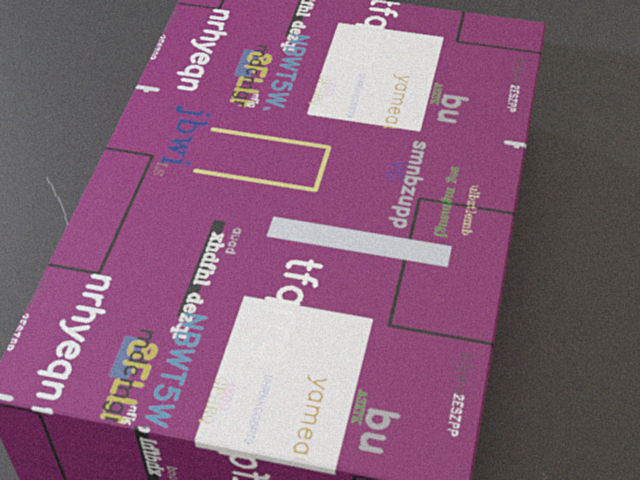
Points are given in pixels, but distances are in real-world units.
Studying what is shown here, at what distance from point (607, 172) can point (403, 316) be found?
166mm

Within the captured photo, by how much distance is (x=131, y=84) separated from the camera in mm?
546

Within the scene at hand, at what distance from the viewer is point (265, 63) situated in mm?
465

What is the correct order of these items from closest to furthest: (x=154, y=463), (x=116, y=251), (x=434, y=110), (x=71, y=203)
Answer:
(x=154, y=463), (x=116, y=251), (x=434, y=110), (x=71, y=203)

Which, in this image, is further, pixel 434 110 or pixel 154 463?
pixel 434 110

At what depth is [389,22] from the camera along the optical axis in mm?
481

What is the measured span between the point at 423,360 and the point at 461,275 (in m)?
0.038

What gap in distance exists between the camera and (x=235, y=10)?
1.600ft

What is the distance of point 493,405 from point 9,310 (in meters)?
0.196

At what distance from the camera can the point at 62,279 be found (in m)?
0.395

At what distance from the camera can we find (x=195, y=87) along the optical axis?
45.7 cm

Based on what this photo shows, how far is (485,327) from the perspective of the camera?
379mm

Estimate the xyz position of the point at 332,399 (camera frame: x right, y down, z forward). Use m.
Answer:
(0.004, 0.051, 0.362)

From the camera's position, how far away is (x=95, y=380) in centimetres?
36.8

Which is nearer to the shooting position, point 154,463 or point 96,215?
point 154,463

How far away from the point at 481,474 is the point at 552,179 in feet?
0.496

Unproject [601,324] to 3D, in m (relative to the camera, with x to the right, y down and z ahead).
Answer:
(0.112, 0.034, 0.451)

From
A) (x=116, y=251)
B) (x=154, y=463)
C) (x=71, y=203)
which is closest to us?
(x=154, y=463)

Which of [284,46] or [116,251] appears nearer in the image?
[116,251]

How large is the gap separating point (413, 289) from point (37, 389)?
0.129m

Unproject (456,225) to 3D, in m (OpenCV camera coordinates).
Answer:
(0.049, -0.005, 0.408)

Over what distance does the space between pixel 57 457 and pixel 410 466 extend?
0.403 ft

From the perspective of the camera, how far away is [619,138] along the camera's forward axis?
0.517m
